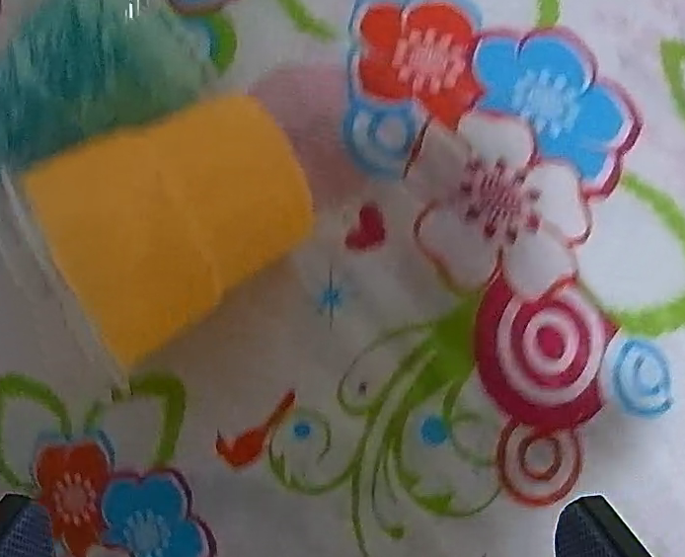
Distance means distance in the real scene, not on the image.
the spot at column 465, row 44–the spot at column 641, row 518 distance - 19 centimeters
measured depth of the spot at column 531, row 301 - 20 centimeters
the spot at column 296, row 130 z-depth - 22 centimeters
the spot at column 683, row 340 distance from viewpoint - 20 centimeters
